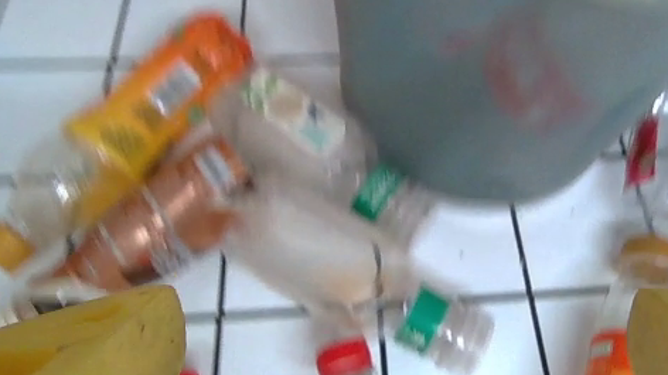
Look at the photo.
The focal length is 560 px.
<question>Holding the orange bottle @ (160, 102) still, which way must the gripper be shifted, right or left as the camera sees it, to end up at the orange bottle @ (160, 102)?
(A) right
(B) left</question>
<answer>B</answer>
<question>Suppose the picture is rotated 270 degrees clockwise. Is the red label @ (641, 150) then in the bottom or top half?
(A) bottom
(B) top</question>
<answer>B</answer>
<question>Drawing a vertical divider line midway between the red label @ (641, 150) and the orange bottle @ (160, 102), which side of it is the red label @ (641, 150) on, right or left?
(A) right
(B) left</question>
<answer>A</answer>
